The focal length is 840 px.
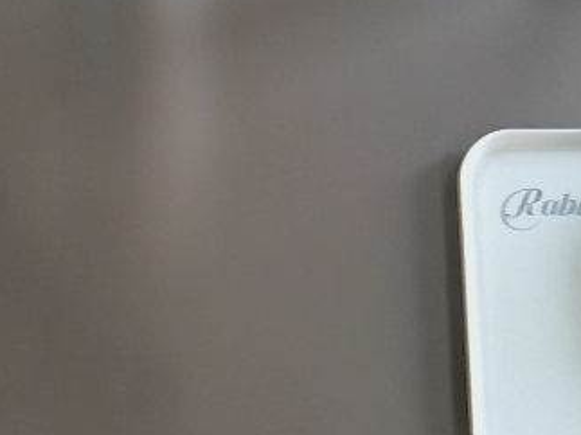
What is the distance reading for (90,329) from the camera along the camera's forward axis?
493mm

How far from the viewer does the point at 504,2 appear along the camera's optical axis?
22.73 inches

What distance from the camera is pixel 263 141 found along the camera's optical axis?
1.760 feet

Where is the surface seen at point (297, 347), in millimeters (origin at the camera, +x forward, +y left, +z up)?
(499, -4, -78)

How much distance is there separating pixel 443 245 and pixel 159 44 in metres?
0.224

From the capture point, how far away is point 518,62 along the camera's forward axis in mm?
565

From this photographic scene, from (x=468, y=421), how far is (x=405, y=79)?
0.221m

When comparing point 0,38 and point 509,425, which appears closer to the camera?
point 509,425

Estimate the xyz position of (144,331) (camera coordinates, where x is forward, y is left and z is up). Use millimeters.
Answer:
(495, 87, -68)

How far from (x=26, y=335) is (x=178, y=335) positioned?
91 mm

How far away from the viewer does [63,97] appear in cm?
53.4

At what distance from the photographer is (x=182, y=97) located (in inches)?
21.30

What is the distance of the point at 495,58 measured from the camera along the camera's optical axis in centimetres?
56.5

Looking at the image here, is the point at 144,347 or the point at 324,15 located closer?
the point at 144,347

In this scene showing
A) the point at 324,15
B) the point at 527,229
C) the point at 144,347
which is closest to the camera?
the point at 144,347

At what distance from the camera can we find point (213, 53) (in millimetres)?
551

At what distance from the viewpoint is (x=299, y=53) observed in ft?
1.824

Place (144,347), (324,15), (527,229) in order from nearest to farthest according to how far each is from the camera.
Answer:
1. (144,347)
2. (527,229)
3. (324,15)

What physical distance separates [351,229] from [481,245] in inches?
3.18

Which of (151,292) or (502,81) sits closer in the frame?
(151,292)

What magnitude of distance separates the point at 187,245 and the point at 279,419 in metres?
0.120

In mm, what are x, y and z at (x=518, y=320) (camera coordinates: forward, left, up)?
(512, -139, -63)

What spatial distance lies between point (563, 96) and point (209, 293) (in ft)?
0.871
